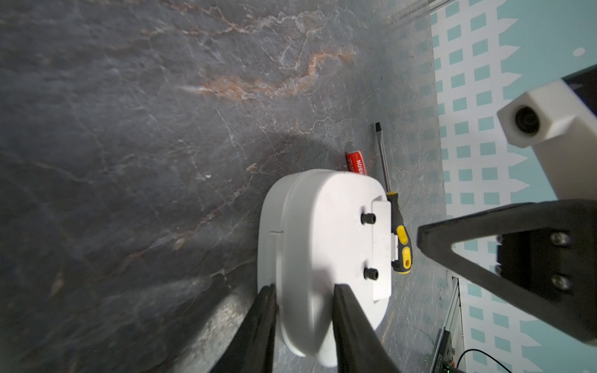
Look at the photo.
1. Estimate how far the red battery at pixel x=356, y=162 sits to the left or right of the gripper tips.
4.8 centimeters right.
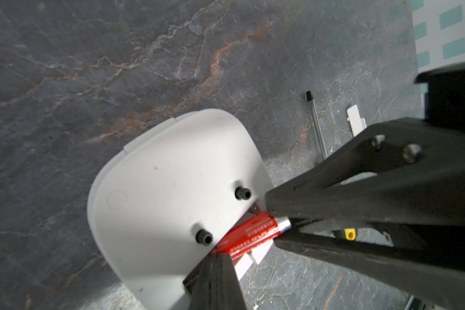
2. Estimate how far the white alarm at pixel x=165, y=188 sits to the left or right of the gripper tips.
2.5 centimeters left.
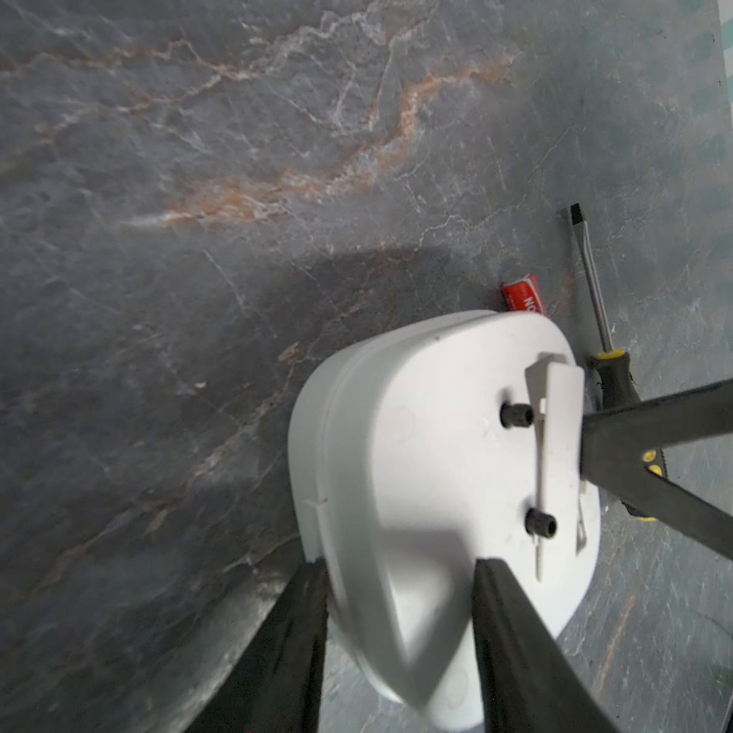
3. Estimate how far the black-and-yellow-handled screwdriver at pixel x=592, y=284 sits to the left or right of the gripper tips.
10.4 centimeters right.
